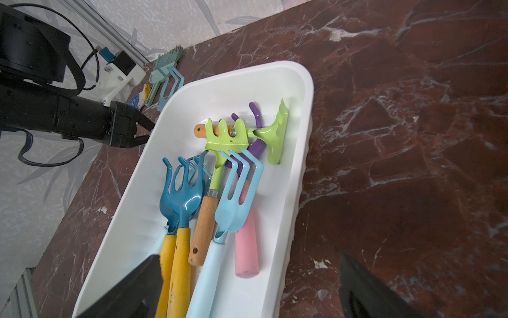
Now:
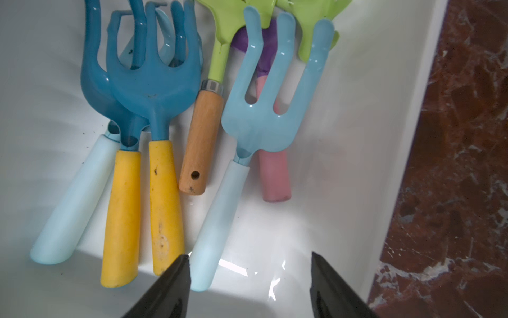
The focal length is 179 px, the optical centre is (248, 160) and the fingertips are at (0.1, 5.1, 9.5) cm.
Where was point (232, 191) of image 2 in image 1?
[211, 263]
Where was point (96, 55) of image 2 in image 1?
[168, 187]
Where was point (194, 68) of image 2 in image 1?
[200, 185]
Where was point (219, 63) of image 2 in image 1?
[214, 179]
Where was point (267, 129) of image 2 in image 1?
[234, 216]
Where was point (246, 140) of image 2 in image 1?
[224, 225]
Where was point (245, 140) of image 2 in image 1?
[223, 224]
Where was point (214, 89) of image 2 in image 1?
[211, 194]
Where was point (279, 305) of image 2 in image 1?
out of view
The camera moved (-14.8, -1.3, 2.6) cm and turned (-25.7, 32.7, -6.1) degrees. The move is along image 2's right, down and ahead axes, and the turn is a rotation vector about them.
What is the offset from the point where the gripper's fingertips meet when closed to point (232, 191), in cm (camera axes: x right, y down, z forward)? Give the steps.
Match in image 1: (211, 263)
Lens distortion: small
Without the rotation = (211, 263) rotated by (25.7, -32.7, 6.1) degrees = (81, 178)
Parallax in x = 81 − 232 = -151 px
Pixels from centre = 81 − 248 = -167 px
Depth = (focal length × move right − pixels from centre × move ahead) ÷ parallax = (179 × (-14.8) − (-167) × 2.6) ÷ (-151) = (-2649.2 − (-434.2)) ÷ (-151) = -2215 ÷ (-151) = 14.7 cm
Right of the camera = (x − centre x) × depth ÷ focal length = (232 − 248) × 14.7 ÷ 179 = -1.3 cm
Down from the camera = (y − centre y) × depth ÷ focal length = (191 − 160) × 14.7 ÷ 179 = 2.5 cm
From the fingertips = (right, down, depth) − fingertips = (-1.3, 2.5, 14.7) − (0.1, 5.1, 9.5) = (-1.4, -2.6, 5.2) cm
Between the fingers? no
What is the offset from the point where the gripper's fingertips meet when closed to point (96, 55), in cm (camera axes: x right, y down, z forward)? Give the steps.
Match in image 1: (168, 187)
Lens distortion: small
Without the rotation = (168, 187) rotated by (25.7, -32.7, 6.1) degrees = (-40, 67)
Parallax in x = -40 − 96 = -136 px
Pixels from centre = -40 − 248 = -288 px
Depth = (focal length × move right − pixels from centre × move ahead) ÷ parallax = (179 × (-14.8) − (-288) × 2.6) ÷ (-136) = (-2649.2 − (-748.8)) ÷ (-136) = -1900.4 ÷ (-136) = 14.0 cm
Right of the camera ≈ -11.9 cm
Down from the camera ≈ -7.7 cm
From the fingertips = (right, down, depth) − fingertips = (-11.9, -7.7, 14.0) − (0.1, 5.1, 9.5) = (-12.0, -12.8, 4.5) cm
Between the fingers? no
